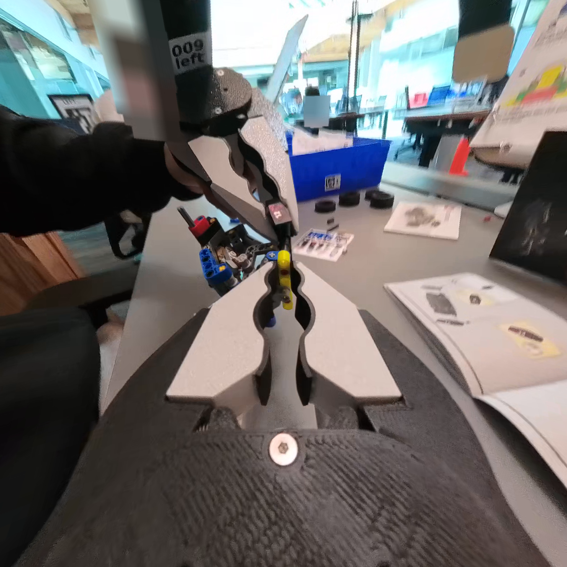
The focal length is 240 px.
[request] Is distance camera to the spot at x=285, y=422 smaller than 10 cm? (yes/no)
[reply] No.
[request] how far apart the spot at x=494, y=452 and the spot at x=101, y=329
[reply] 44.6 cm.
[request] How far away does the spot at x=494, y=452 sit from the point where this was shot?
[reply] 14.2 cm.
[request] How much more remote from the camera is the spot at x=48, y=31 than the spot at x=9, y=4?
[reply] 52.6 cm.
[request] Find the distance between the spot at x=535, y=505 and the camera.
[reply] 12.3 cm.
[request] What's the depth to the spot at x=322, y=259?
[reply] 34.1 cm.
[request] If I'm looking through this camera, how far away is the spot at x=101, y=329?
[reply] 34.9 cm.
